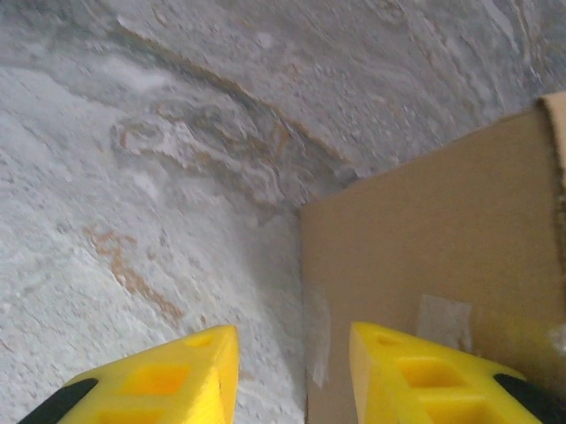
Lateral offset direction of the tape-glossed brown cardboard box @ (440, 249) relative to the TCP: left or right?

right

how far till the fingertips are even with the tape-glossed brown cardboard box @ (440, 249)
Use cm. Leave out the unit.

1.7

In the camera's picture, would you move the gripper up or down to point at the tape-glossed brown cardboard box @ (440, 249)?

up

